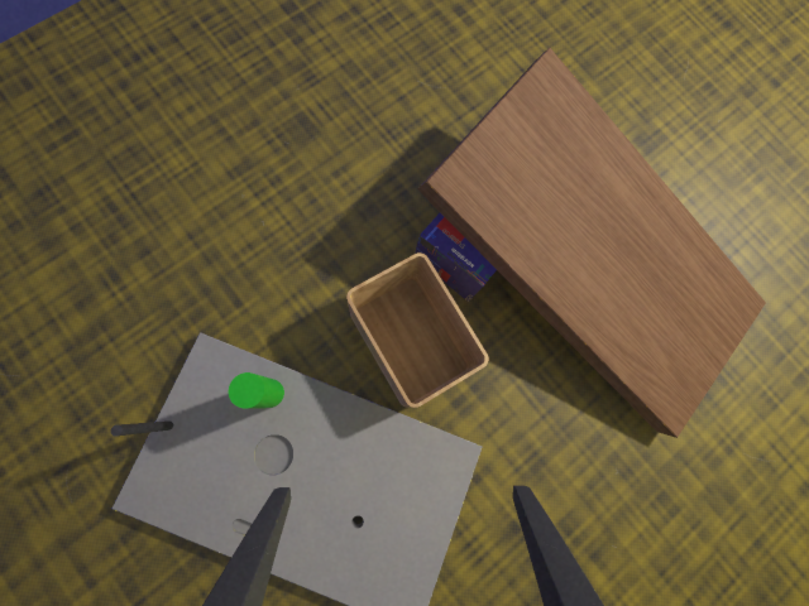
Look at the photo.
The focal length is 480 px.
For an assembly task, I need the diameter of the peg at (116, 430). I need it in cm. 0.5
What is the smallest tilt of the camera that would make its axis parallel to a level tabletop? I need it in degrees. 77
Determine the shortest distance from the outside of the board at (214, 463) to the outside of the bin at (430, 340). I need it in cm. 0.5
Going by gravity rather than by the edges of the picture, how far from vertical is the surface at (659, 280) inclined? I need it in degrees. 74
